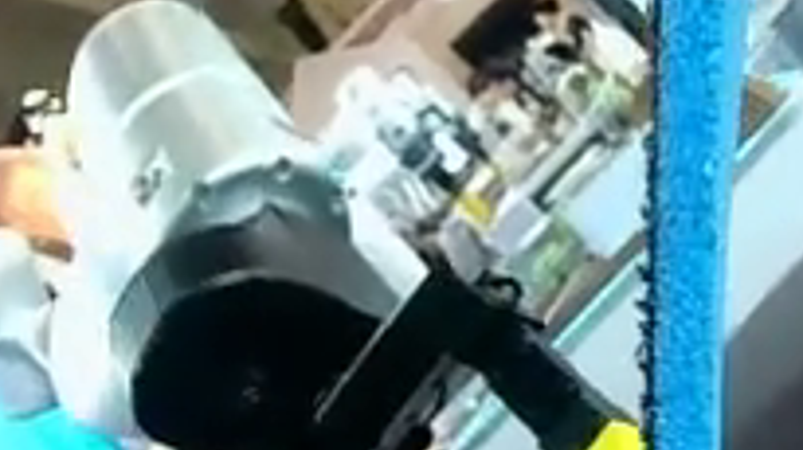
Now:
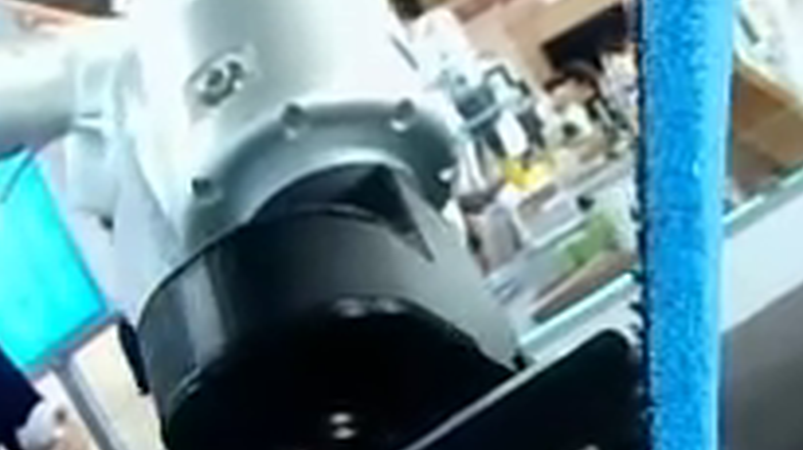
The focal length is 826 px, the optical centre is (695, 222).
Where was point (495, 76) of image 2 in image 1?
[429, 115]
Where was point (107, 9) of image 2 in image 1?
[26, 134]
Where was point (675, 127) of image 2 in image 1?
moved
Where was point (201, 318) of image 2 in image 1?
moved
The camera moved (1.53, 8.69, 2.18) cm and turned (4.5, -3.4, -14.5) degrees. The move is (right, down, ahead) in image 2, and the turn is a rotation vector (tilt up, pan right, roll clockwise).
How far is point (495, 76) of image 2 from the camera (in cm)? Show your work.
Same point in image 1: (429, 115)
Lens distortion: too large to triangulate
Estimated depth ≈ 160.3 cm
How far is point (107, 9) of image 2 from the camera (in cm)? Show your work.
Same point in image 1: (26, 134)
Lens distortion: too large to triangulate
Estimated depth ≈ 430.8 cm
